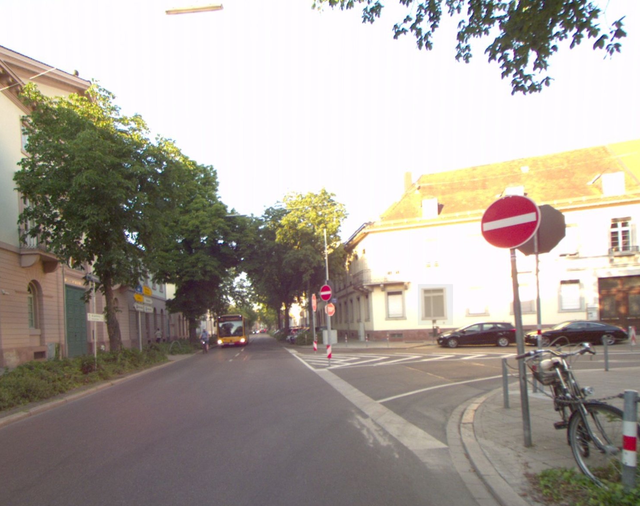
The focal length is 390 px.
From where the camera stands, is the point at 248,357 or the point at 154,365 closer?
the point at 154,365

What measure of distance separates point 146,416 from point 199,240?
76.7ft

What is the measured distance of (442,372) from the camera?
12500 millimetres

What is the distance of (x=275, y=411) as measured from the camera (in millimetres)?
7172

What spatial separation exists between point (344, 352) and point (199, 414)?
16.9 metres

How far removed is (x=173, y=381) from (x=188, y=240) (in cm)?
1887

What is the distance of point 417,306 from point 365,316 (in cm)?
464

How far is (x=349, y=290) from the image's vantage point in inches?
1494

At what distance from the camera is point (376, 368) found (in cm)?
1449

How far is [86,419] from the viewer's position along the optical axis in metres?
7.08

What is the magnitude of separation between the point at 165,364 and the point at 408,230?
769 inches

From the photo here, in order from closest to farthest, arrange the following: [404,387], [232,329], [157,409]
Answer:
[157,409] < [404,387] < [232,329]

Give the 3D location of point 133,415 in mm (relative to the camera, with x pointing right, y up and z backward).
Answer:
(-3808, -3239, -7189)

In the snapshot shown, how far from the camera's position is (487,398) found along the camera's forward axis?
8.41m

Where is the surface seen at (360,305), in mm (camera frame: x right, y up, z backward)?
(3304, -4593, -34657)

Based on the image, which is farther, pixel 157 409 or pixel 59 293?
pixel 59 293

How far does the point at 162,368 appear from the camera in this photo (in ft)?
57.0

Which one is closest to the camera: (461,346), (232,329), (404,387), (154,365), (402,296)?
(404,387)

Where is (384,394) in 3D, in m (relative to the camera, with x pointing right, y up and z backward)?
(1.45, -3.24, -8.90)

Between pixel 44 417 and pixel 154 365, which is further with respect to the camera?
pixel 154 365

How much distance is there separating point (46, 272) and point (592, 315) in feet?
106

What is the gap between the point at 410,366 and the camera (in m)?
14.6

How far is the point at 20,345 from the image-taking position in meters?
16.2
